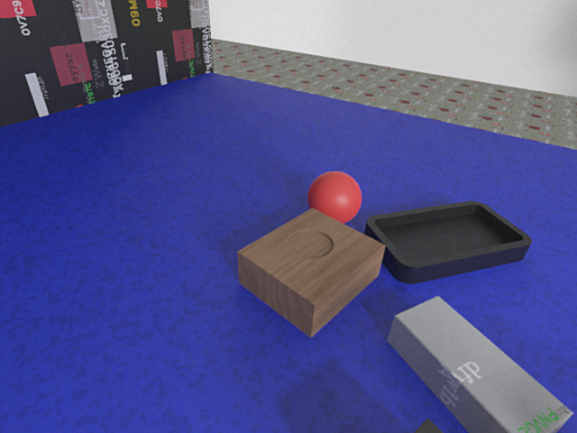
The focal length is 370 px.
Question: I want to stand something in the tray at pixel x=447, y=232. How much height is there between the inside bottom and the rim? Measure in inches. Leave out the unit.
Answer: 0.5

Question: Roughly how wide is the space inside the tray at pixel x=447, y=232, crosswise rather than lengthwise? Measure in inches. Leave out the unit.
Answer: 2.6

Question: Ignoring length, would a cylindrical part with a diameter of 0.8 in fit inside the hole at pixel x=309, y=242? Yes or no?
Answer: Yes.

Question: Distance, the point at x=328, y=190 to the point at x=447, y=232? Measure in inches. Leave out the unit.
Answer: 5.3

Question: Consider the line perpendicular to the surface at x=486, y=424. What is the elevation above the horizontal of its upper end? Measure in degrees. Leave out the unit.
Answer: 0

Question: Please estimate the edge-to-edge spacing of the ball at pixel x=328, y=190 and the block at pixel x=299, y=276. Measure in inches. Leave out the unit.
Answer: 0.5

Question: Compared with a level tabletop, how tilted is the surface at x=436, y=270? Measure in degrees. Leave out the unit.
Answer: 90

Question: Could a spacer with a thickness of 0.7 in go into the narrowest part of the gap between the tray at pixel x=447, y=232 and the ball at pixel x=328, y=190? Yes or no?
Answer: No.

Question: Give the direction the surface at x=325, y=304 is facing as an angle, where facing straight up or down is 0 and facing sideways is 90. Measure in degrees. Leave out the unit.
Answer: 90

